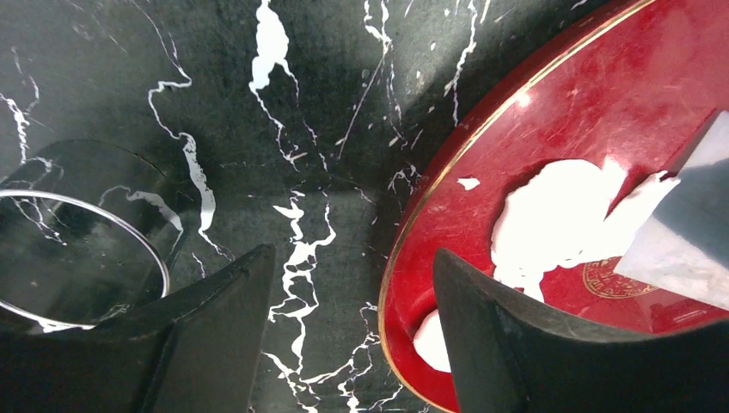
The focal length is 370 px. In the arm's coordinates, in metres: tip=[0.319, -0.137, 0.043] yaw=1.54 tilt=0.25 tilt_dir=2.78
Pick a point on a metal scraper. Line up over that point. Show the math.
Metal scraper: at (684, 270)
Where the gripper would land: (347, 213)
Error right in the image ≈ 0.151 m
Error up in the image ≈ -0.017 m
Image right, in the arm's axes = (cos(yaw), sin(yaw)) = (cos(1.54), sin(1.54)) = (0.031, 1.000)
Image up, in the arm's axes = (-sin(yaw), cos(yaw)) = (-1.000, 0.031)
Move = error right × image right + error up × image up = 0.151 × (0.031, 1.000) + (-0.017) × (-1.000, 0.031) = (0.022, 0.150) m
Target = tip + move = (0.319, -0.137) + (0.022, 0.150) = (0.341, 0.013) m
Distance to move = √(0.022² + 0.150²) = 0.152 m
Lined up before moving (within 0.02 m)? 0.152 ≥ 0.02, so no
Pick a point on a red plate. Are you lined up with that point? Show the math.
Red plate: at (615, 94)
Where the gripper would land: (347, 213)
Error right in the image ≈ 0.104 m
Error up in the image ≈ 0.055 m
Image right, in the arm's axes = (cos(yaw), sin(yaw)) = (cos(1.54), sin(1.54)) = (0.031, 1.000)
Image up, in the arm's axes = (-sin(yaw), cos(yaw)) = (-1.000, 0.031)
Move = error right × image right + error up × image up = 0.104 × (0.031, 1.000) + 0.055 × (-1.000, 0.031) = (-0.052, 0.106) m
Target = tip + move = (0.319, -0.137) + (-0.052, 0.106) = (0.267, -0.031) m
Distance to move = √((-0.052)² + 0.106²) = 0.118 m
Lined up (within 0.02 m)? 0.118 ≥ 0.02, so no
